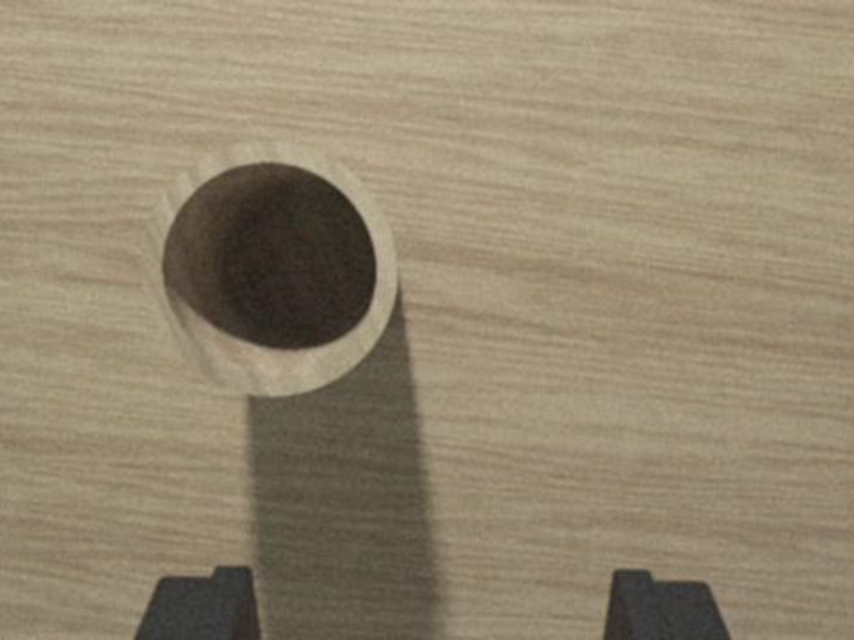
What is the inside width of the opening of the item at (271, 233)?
about 41 mm

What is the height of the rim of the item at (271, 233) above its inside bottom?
about 83 mm

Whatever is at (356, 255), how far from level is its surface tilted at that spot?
about 0 degrees

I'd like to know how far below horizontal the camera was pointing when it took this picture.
about 83 degrees

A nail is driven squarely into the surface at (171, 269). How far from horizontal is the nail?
about 0 degrees

